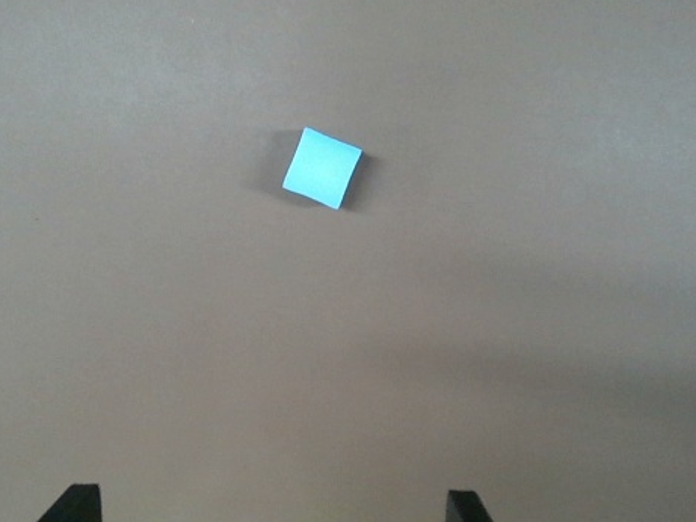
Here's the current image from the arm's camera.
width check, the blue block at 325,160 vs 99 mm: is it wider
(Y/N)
N
